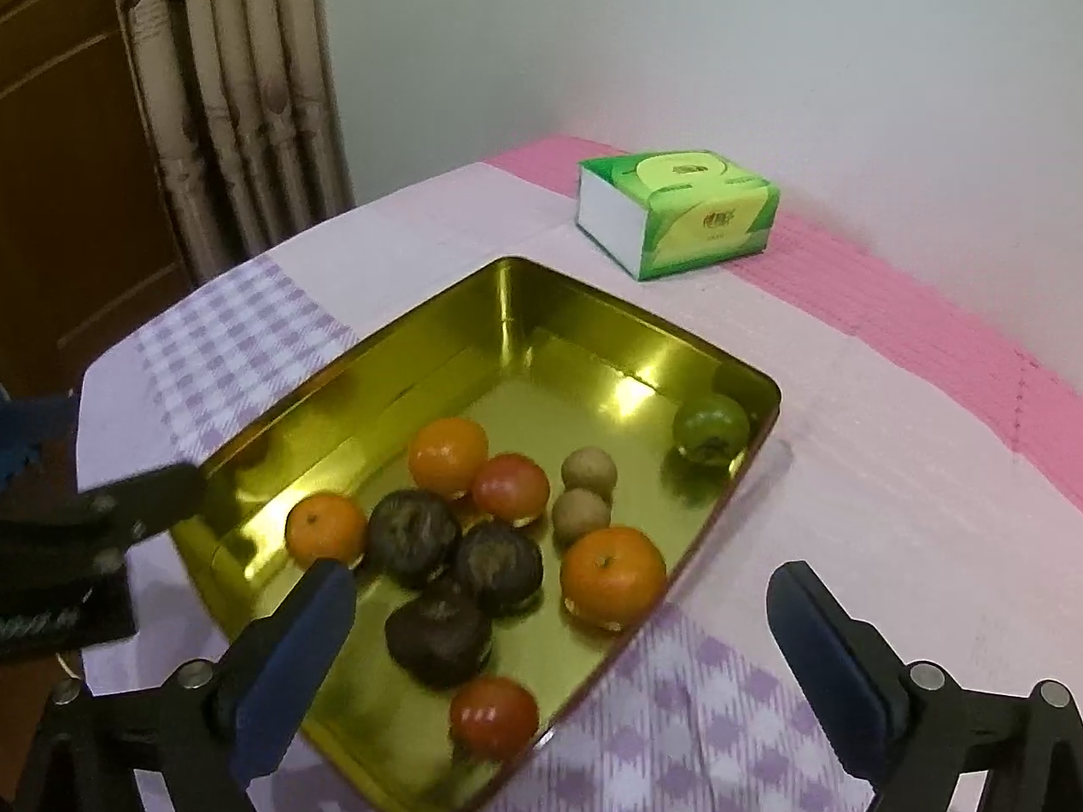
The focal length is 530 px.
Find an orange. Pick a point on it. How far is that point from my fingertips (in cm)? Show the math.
Where the fingertips would meet: at (563, 561), depth ≈ 12.9 cm
Orange: at (616, 581), depth ≈ 18.3 cm
Forward = object depth - fingertip depth = 18.3 - 12.9 = 5.4 cm
Right of the fingertips ≈ 1.9 cm
Down from the fingertips ≈ 2.3 cm
Straight-line distance = sqrt(forward^2 + right^2 + down^2) = sqrt(5.4^2 + 1.9^2 + 2.3^2) = 6.2 cm
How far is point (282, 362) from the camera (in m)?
0.296
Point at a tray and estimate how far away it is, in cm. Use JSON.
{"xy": [525, 350], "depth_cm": 30.5}
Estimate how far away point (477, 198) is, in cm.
44.9
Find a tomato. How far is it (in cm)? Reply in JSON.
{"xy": [493, 712], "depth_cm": 15.4}
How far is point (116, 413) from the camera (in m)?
0.268
